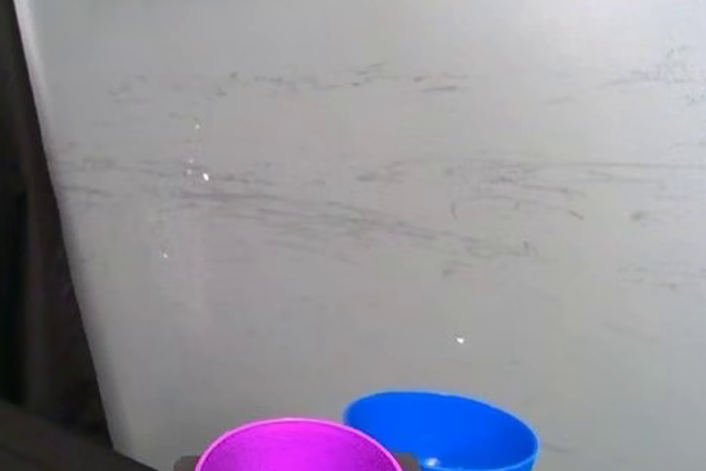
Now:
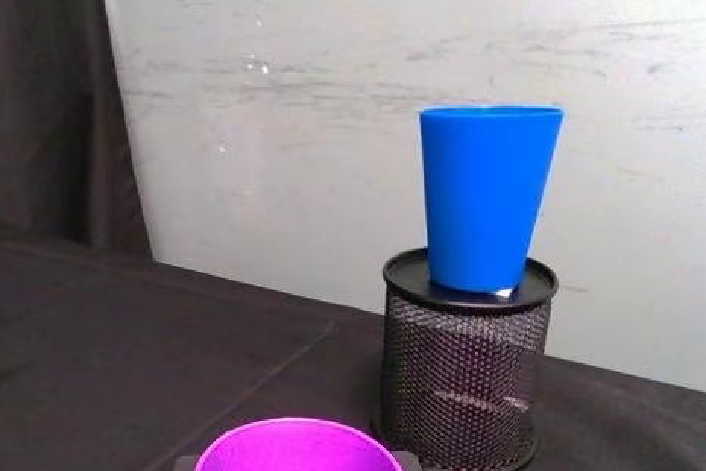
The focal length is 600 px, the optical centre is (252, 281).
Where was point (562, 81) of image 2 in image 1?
[533, 219]
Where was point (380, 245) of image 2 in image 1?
[337, 375]
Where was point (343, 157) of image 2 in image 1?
[293, 277]
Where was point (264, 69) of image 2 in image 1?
[205, 175]
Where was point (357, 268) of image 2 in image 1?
[313, 396]
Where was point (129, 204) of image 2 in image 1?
[68, 310]
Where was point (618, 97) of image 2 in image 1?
[598, 244]
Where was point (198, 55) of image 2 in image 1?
[135, 154]
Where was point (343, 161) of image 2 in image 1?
[294, 282]
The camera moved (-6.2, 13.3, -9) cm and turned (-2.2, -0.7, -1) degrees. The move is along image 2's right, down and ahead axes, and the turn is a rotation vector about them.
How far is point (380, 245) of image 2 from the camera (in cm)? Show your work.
Match in image 1: (337, 375)
Lens distortion: small
Corrected for the turn = (337, 375) rotated by (2.2, 0.7, 1) degrees = (343, 353)
Shift in y = 353 - 245 = 108 px
Pixels from centre = 353 - 281 = 72 px
Depth = (focal length * move down - pixels from centre * move ahead) / shift = (600 * 13.3 - 72 * (-9)) / 108 = (7980 - (-648)) / 108 = 8628 / 108 = 79.9 cm
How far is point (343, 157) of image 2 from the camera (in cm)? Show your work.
Match in image 1: (293, 277)
Lens distortion: small
Corrected for the turn = (293, 277) rotated by (2.2, 0.7, 1) degrees = (301, 255)
Shift in y = 255 - 157 = 98 px
Pixels from centre = 255 - 281 = -26 px
Depth = (focal length * move down - pixels from centre * move ahead) / shift = (600 * 13.3 - (-26) * (-9)) / 98 = (7980 - 234) / 98 = 7746 / 98 = 79.0 cm
